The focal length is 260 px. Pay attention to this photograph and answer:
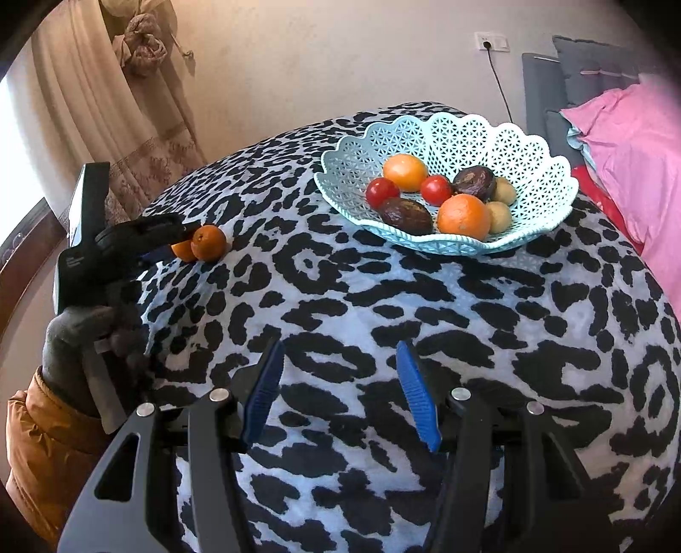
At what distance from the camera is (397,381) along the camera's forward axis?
132 mm

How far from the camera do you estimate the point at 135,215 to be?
0.688 meters

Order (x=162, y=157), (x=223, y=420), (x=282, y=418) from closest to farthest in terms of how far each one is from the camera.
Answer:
1. (x=223, y=420)
2. (x=282, y=418)
3. (x=162, y=157)

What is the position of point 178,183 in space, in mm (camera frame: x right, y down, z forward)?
(-391, -235, 524)

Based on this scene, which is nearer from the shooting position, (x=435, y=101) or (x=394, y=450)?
(x=394, y=450)

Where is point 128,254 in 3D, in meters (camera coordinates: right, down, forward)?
(-0.163, -0.020, 0.156)

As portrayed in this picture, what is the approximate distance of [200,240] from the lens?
0.791ft

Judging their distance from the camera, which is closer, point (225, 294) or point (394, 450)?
point (394, 450)

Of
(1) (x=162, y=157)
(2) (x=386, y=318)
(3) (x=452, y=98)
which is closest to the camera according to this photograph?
(2) (x=386, y=318)

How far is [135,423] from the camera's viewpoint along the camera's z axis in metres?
0.053

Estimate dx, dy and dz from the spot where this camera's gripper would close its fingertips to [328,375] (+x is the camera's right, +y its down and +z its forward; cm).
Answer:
(-0.6, 2.0, 1.6)

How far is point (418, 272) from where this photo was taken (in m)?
0.177

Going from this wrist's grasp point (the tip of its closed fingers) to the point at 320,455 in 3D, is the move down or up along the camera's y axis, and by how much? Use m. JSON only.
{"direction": "down", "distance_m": 0.050}

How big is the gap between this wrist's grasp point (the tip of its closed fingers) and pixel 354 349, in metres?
0.025

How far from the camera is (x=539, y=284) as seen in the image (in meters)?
0.139

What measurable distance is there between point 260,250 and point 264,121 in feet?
3.649

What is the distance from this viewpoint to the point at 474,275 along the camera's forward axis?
0.162m

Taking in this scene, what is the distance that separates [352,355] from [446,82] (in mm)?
1267

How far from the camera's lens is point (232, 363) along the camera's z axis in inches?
6.57

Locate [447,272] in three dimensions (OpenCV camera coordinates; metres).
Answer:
(0.076, -0.004, 0.170)

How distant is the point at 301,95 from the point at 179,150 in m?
0.666

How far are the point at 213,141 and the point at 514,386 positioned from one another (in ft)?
4.777

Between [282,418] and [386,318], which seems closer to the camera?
[282,418]

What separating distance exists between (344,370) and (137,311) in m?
0.178

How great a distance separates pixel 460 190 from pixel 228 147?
1.298 metres

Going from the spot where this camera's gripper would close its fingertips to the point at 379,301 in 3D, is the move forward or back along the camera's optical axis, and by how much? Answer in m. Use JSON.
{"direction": "forward", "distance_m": 0.041}

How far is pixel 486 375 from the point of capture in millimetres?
117
